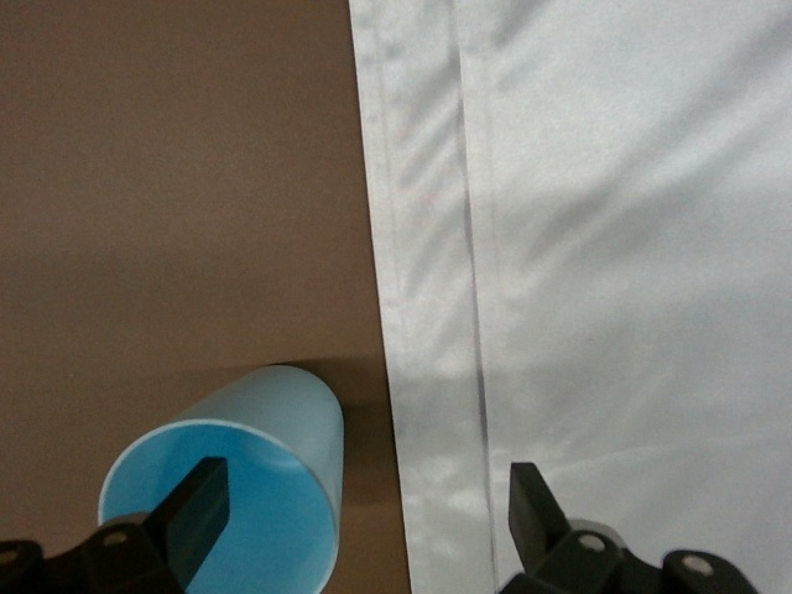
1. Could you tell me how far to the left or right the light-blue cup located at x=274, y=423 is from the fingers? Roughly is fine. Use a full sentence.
Centering the tool tip on the light-blue cup located at x=274, y=423 calls for a sideways translation of 0.03 m to the left.
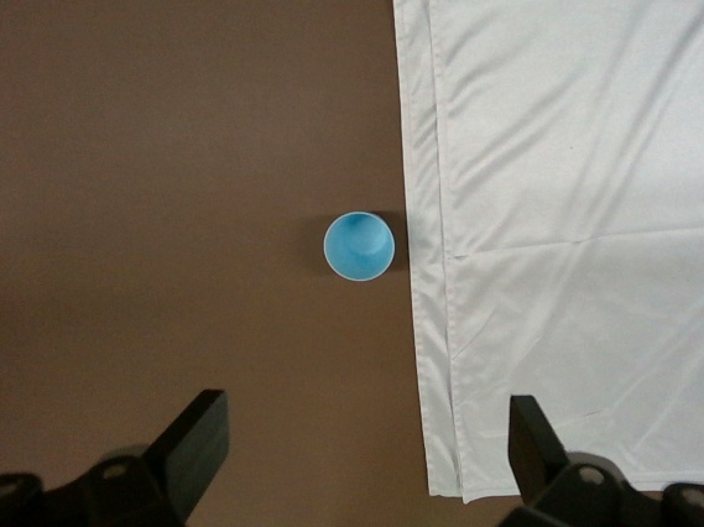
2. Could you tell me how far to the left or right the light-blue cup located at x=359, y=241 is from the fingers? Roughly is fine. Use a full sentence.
Centering the tool tip on the light-blue cup located at x=359, y=241 calls for a sideways translation of 0.04 m to the left.
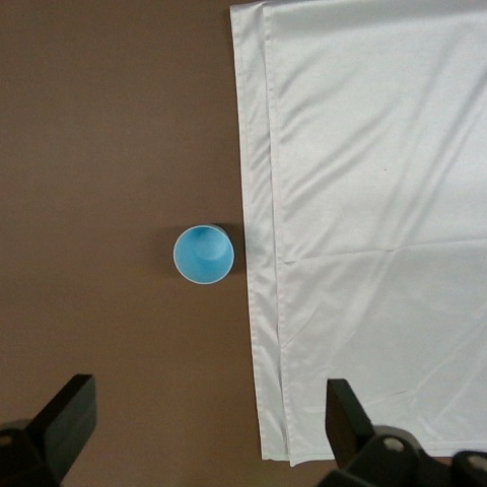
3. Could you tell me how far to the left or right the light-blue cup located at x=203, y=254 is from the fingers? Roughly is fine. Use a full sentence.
Centering the tool tip on the light-blue cup located at x=203, y=254 calls for a sideways translation of 0.04 m to the left.
